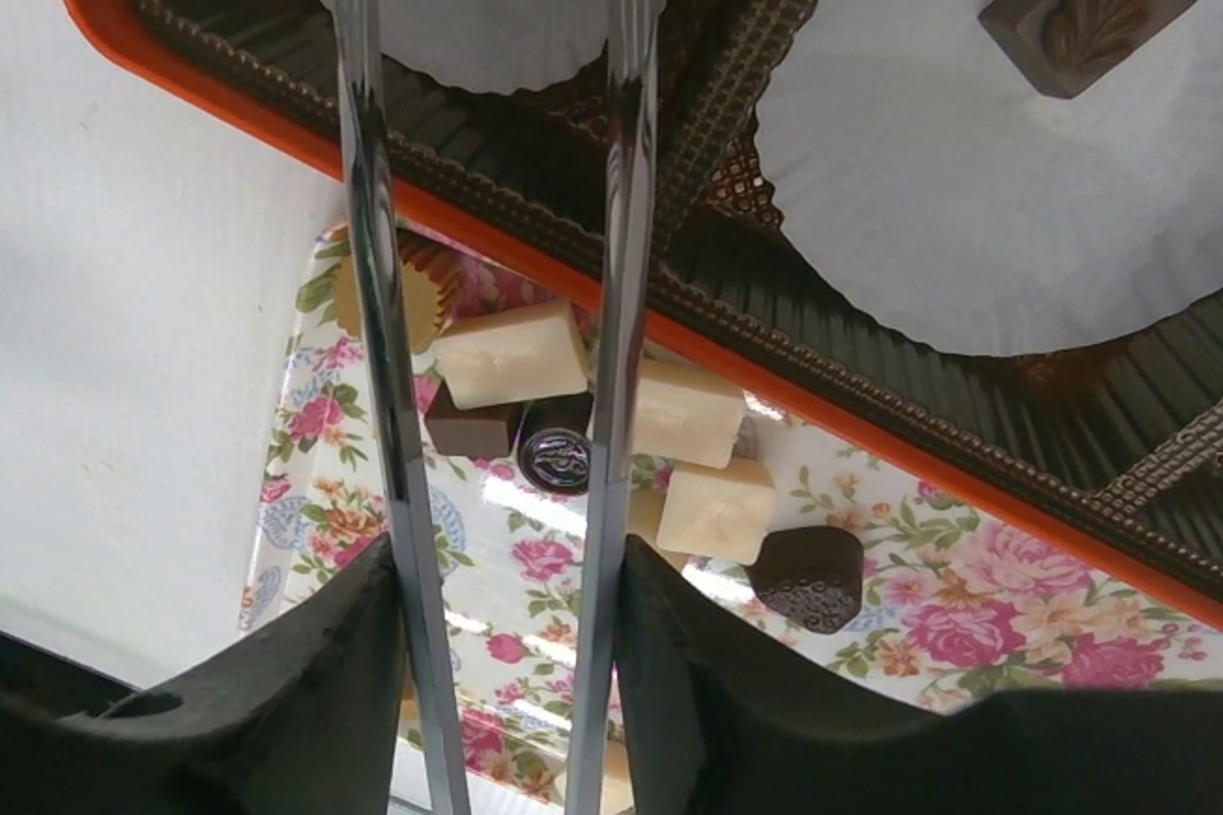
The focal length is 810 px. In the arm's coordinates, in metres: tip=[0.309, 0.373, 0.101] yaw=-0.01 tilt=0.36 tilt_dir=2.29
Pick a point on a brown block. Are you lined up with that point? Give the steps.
Brown block: pixel (1064, 30)
Going straight down, the gripper lands at: (575, 375)
Error right in the picture ≈ 0.081 m
Error up in the picture ≈ 0.080 m
Picture right, in the arm's axes = (cos(yaw), sin(yaw)) = (cos(-0.01), sin(-0.01)) = (1.000, -0.010)
Picture up, in the arm's axes = (-sin(yaw), cos(yaw)) = (0.010, 1.000)
Move = error right × picture right + error up × picture up = 0.081 × (1.000, -0.010) + 0.080 × (0.010, 1.000) = (0.082, 0.079) m
Goal = tip + move = (0.309, 0.373) + (0.082, 0.079) = (0.391, 0.452) m
Distance to move = √(0.082² + 0.079²) = 0.114 m
Lined up (within 0.02 m)? 0.114 ≥ 0.02, so no
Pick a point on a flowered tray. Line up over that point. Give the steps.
Flowered tray: pixel (993, 615)
Going straight down, the gripper lands at: (575, 375)
Error right in the picture ≈ 0.122 m
Error up in the picture ≈ -0.073 m
Picture right, in the arm's axes = (cos(yaw), sin(yaw)) = (cos(-0.01), sin(-0.01)) = (1.000, -0.010)
Picture up, in the arm's axes = (-sin(yaw), cos(yaw)) = (0.010, 1.000)
Move = error right × picture right + error up × picture up = 0.122 × (1.000, -0.010) + (-0.073) × (0.010, 1.000) = (0.121, -0.074) m
Goal = tip + move = (0.309, 0.373) + (0.121, -0.074) = (0.430, 0.299) m
Distance to move = √(0.121² + (-0.074)²) = 0.142 m
Already lined up (within 0.02 m)? 0.142 ≥ 0.02, so no
